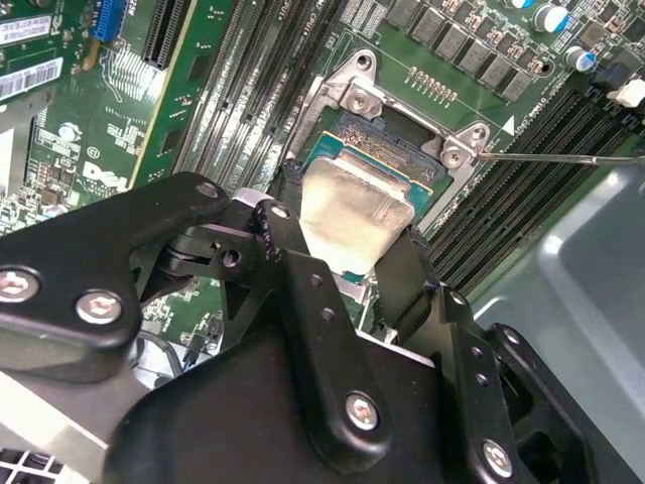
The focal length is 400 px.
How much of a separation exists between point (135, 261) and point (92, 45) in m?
0.102

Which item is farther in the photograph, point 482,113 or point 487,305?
point 487,305

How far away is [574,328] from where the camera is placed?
0.162m

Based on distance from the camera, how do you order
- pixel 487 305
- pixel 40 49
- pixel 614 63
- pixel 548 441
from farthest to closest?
pixel 487 305
pixel 614 63
pixel 40 49
pixel 548 441

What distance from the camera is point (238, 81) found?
0.152 meters

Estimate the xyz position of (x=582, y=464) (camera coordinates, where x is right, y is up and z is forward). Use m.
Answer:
(0.053, -0.046, 0.080)

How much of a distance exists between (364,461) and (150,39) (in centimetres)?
14.6

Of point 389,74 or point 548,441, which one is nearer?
point 548,441

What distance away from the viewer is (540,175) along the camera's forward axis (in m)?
0.173

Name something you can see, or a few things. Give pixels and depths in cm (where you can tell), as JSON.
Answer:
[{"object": "cpu", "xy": [353, 212], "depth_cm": 14.4}, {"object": "thin locking lever", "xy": [563, 157]}]

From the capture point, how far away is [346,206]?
0.470ft

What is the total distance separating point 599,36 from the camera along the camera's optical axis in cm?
14.2

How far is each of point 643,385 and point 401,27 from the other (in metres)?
0.148

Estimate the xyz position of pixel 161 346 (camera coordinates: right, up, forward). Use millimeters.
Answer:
(-89, -60, 223)

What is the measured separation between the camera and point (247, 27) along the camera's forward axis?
141 millimetres

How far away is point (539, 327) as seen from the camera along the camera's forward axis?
6.97 inches

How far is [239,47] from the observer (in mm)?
145

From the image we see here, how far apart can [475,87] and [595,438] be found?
0.123 meters
